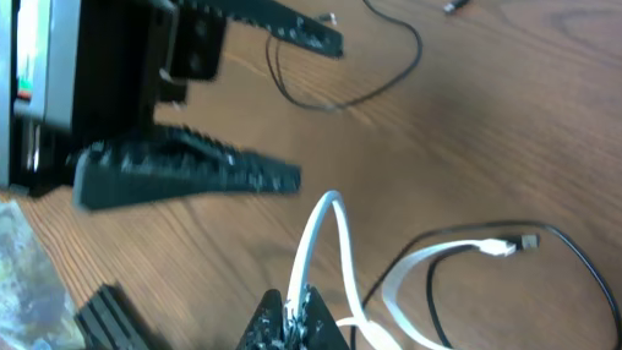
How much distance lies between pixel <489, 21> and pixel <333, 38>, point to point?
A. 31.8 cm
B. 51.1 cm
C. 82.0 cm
B. 51.1 cm
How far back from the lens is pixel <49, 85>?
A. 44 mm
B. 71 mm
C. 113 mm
C. 113 mm
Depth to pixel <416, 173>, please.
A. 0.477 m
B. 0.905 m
A. 0.477 m
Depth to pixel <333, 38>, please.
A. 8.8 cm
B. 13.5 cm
B. 13.5 cm
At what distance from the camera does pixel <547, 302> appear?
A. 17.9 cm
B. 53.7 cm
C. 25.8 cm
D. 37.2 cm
D. 37.2 cm
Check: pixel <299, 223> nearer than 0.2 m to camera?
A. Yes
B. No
B. No
